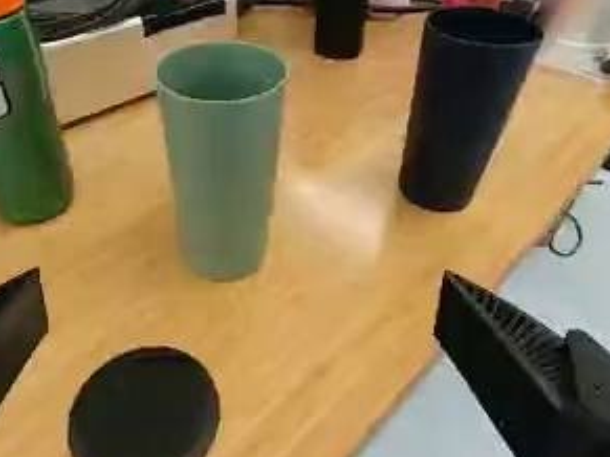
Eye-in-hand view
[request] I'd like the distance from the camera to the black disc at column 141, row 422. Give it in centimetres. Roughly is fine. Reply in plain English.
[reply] The black disc at column 141, row 422 lies at roughly 31 cm from the camera.
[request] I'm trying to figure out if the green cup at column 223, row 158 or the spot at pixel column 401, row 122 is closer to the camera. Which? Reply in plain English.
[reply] Comparing how far the green cup at column 223, row 158 and the spot at pixel column 401, row 122 are from the camera, the nearer is the green cup at column 223, row 158.
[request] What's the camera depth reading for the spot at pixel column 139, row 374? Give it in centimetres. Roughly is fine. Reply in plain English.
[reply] Along the camera's viewing axis, the spot at pixel column 139, row 374 is 33 cm out.
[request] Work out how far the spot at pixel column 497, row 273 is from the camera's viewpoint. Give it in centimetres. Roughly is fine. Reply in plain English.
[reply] The estimated depth of the spot at pixel column 497, row 273 from the camera is 44 cm.
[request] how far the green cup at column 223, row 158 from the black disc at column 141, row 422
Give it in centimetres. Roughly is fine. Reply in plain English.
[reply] The real-world distance between the green cup at column 223, row 158 and the black disc at column 141, row 422 is approximately 17 cm.
